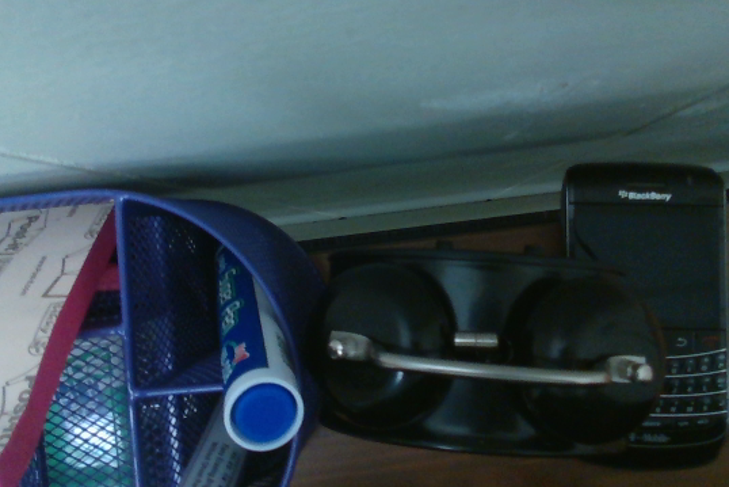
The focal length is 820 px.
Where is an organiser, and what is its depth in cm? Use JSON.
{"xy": [138, 392], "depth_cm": 20.9}
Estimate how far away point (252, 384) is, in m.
0.18
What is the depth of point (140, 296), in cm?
22.2
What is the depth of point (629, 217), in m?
0.29
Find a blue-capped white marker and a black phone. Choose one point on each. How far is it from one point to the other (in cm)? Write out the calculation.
Blue-capped white marker: at (262, 395), depth ≈ 17.7 cm
Black phone: at (648, 220), depth ≈ 29.4 cm
Offset in the image plane ≈ 12.7 cm
Depth offset = 29.4 − 17.7 = 11.7 cm
Straight-line distance = √(offset in the image plane² + depth offset²) = √(12.7² + 11.7²) = 17.3 cm
